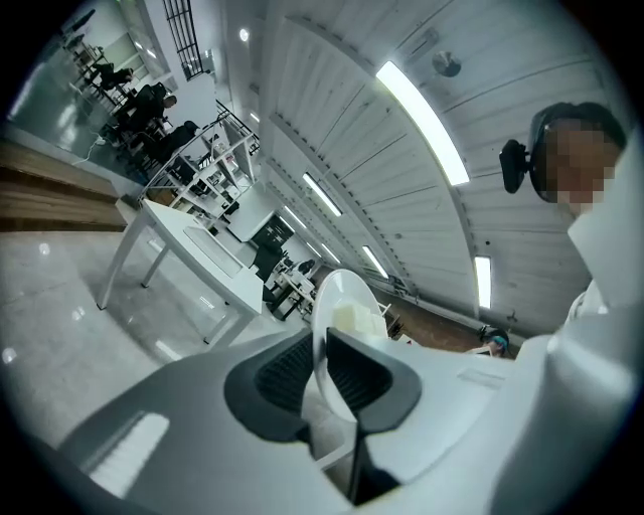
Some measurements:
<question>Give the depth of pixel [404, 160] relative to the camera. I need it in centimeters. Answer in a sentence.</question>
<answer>The depth of pixel [404, 160] is 149.6 cm.</answer>
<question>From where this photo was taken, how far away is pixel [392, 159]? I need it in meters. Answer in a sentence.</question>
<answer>Pixel [392, 159] has a depth from the camera of 1.594 m.</answer>
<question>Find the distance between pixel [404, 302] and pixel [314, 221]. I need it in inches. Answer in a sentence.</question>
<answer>A string stretched from pixel [404, 302] to pixel [314, 221] would measure 139.1 in.</answer>
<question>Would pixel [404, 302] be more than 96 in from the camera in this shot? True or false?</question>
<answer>true</answer>
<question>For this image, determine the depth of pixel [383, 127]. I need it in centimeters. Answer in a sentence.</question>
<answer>The depth of pixel [383, 127] is 132.0 cm.</answer>
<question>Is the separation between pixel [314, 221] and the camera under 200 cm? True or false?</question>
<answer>false</answer>
